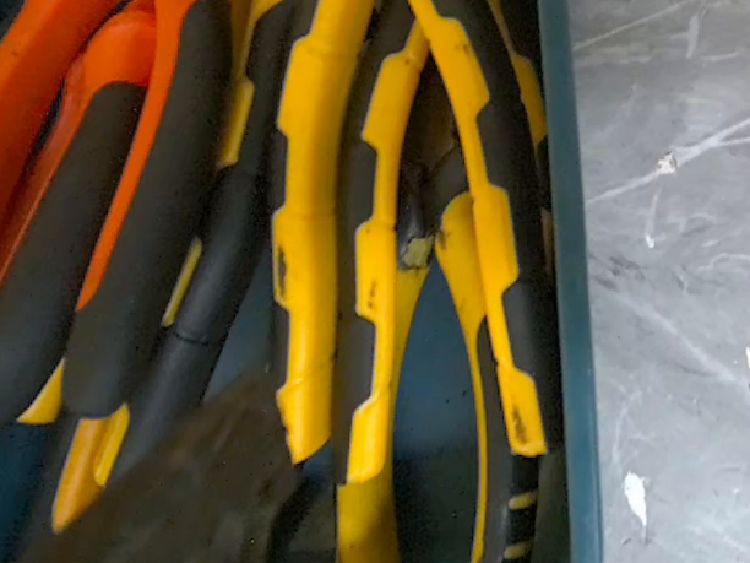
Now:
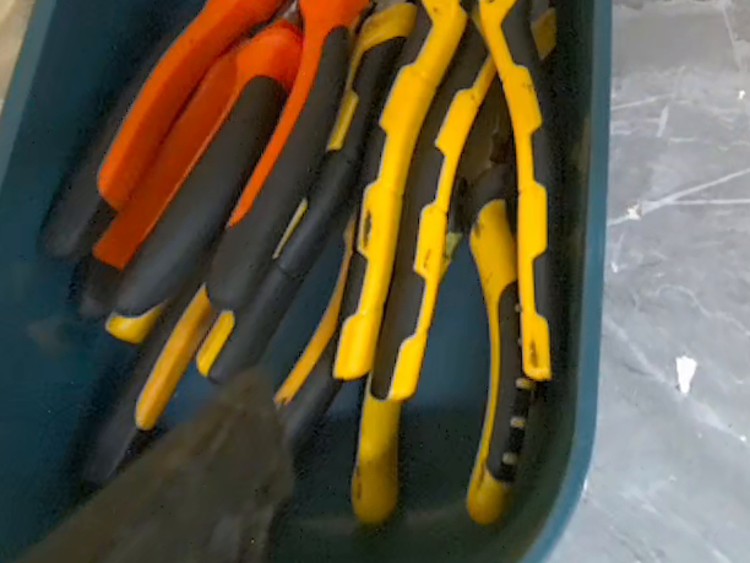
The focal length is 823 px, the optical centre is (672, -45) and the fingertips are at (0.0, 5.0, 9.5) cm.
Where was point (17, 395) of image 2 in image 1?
out of view
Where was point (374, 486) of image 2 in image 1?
out of view
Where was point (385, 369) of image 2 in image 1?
[342, 446]
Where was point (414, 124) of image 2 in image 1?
[329, 115]
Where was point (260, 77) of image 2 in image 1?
[114, 85]
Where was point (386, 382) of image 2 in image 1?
[345, 462]
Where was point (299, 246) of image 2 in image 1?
[204, 300]
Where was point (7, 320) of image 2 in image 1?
out of view
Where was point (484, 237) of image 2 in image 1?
[452, 248]
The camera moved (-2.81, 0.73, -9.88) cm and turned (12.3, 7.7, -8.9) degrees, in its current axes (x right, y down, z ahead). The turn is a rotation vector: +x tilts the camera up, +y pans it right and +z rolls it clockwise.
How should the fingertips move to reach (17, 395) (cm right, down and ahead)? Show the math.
Same point in image 1: out of view, so can't triangulate
Depth by eye ≈ 22.2 cm
Right of the camera ≈ -17.7 cm
Down from the camera ≈ 11.2 cm
Offset = (right, down, depth) − fingertips = (-17.7, 11.2, 22.2) − (0.0, 5.0, 9.5) = (-17.7, 6.2, 12.7) cm
Would the fingertips close on that exact spot? no
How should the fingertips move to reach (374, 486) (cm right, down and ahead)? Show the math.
Same point in image 1: out of view, so can't triangulate
Depth by eye ≈ 24.2 cm
Right of the camera ≈ -8.8 cm
Down from the camera ≈ 14.7 cm
Offset = (right, down, depth) − fingertips = (-8.8, 14.7, 24.2) − (0.0, 5.0, 9.5) = (-8.8, 9.7, 14.7) cm
Would the fingertips close on that exact spot? no
